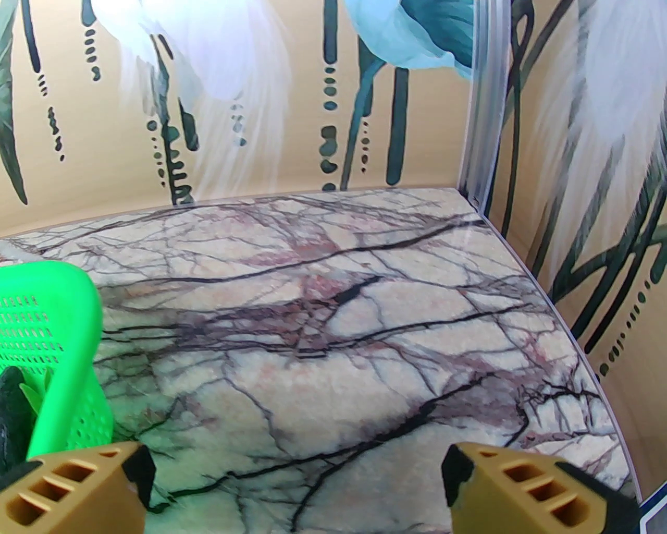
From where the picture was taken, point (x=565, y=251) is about 28.7cm away.
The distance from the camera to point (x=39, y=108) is 32.2cm.
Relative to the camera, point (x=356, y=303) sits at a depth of 27.0cm.
